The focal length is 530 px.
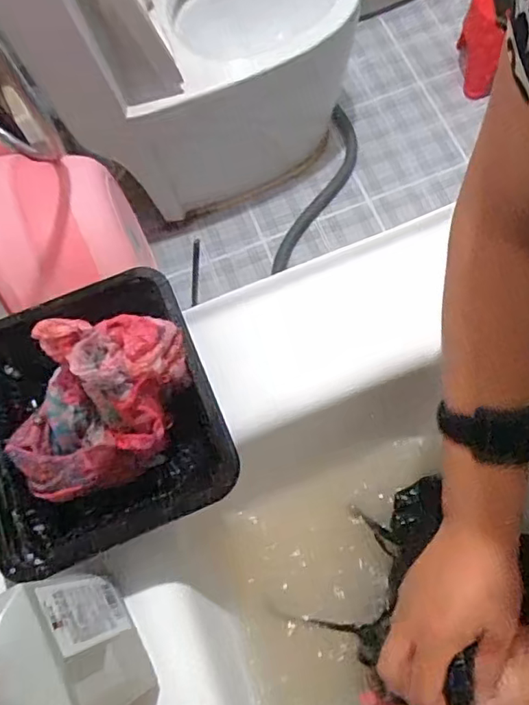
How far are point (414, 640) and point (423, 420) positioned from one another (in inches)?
8.94

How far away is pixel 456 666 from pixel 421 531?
159 mm

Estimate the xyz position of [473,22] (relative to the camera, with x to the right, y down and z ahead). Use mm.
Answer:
(568, -862, 1334)

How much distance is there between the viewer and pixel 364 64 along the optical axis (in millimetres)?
1512

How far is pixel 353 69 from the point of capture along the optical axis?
150.4 cm

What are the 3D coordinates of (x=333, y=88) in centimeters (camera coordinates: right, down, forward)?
(21.3, -72.0, 145.1)

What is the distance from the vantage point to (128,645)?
0.380 meters

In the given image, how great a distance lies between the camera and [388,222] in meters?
1.378

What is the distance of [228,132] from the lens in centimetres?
143.0

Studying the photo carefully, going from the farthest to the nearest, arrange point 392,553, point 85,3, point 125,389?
point 85,3
point 392,553
point 125,389

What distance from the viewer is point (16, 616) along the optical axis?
11.92 inches

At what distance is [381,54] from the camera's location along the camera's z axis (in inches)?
59.74

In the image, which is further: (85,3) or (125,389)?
(85,3)

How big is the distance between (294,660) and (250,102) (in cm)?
129.1

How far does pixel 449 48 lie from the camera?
1481 mm

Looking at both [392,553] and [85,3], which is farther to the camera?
[85,3]

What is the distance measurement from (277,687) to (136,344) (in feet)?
1.043

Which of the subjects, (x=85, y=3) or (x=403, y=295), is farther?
(x=85, y=3)

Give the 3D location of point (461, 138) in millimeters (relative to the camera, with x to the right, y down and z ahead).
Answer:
(553, -576, 1376)

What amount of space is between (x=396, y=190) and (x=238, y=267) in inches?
18.27

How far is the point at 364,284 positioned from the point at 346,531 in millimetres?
243

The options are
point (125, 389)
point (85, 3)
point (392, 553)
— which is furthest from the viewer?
point (85, 3)

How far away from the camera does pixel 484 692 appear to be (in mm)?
326
